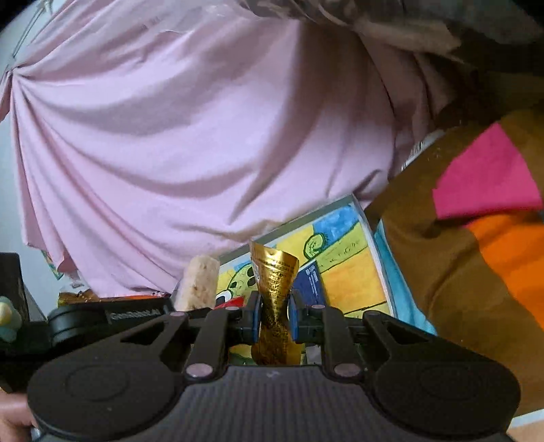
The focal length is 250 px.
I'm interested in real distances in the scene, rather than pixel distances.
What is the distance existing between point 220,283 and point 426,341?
385mm

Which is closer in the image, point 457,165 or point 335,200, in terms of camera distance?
point 457,165

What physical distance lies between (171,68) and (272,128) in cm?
21.9

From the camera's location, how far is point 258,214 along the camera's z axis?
375 mm

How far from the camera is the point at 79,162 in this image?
1.401ft

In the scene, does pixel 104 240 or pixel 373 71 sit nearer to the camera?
pixel 373 71

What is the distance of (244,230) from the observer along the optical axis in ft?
1.26

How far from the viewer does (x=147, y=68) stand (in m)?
0.35

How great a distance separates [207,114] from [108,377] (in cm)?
40.8

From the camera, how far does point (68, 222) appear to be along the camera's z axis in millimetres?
454

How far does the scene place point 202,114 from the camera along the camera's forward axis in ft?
1.22

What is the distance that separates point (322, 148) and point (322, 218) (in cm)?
10.2

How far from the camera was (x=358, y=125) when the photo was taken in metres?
0.32

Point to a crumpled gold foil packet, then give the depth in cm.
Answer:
[274,292], 12.9 cm

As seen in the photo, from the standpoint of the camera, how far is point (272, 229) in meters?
0.38

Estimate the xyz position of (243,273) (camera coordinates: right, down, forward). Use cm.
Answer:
(-4.9, 5.9, 39.8)

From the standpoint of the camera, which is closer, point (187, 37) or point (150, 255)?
point (187, 37)

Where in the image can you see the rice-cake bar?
[201, 286]

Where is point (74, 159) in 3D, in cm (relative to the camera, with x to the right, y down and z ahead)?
(-45.9, -17.6, 42.5)
